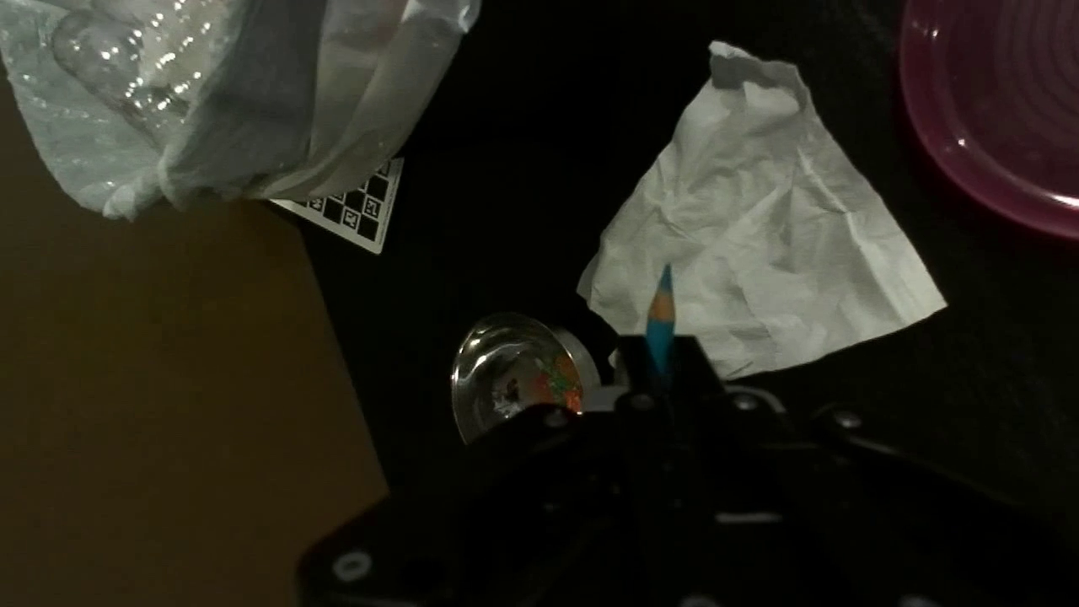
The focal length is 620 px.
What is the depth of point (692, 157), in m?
0.38
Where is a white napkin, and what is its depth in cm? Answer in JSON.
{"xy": [754, 209], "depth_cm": 35.2}
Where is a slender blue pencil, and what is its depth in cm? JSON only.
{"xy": [661, 355], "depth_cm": 15.4}
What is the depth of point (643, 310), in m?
0.41
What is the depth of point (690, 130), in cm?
37.5
